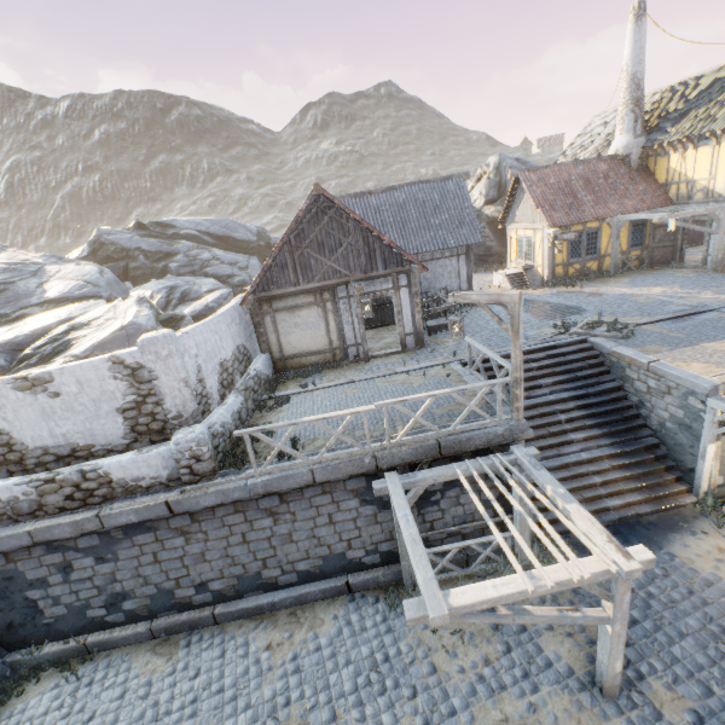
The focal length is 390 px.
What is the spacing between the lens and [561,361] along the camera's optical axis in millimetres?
12488

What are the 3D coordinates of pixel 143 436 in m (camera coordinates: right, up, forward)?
(-5.17, -1.74, 9.00)

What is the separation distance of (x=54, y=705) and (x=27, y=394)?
21.0 ft

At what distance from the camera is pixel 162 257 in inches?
1049

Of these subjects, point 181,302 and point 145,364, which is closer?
point 145,364

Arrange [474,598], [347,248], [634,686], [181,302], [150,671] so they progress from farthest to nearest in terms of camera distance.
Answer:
[181,302]
[347,248]
[150,671]
[634,686]
[474,598]

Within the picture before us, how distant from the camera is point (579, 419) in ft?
37.7

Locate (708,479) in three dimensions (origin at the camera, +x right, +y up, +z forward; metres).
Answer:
(8.63, -2.91, 9.83)

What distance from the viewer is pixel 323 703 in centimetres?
715

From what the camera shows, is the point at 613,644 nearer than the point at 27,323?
Yes

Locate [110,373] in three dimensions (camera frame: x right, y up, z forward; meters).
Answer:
(-5.56, -0.25, 8.42)

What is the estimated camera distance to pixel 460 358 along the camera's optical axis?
506 inches

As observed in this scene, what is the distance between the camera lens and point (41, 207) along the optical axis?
7637 centimetres

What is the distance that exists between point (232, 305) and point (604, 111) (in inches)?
1060

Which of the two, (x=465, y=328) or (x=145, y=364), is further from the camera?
(x=465, y=328)

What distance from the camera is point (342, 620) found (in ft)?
28.1

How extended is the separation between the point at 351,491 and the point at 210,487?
10.1 feet

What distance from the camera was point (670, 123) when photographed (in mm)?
19216

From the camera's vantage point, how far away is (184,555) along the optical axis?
8.69 metres

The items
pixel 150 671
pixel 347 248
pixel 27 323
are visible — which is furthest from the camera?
pixel 27 323

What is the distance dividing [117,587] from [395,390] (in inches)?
325

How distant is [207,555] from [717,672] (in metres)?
9.85

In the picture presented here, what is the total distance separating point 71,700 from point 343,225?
525 inches
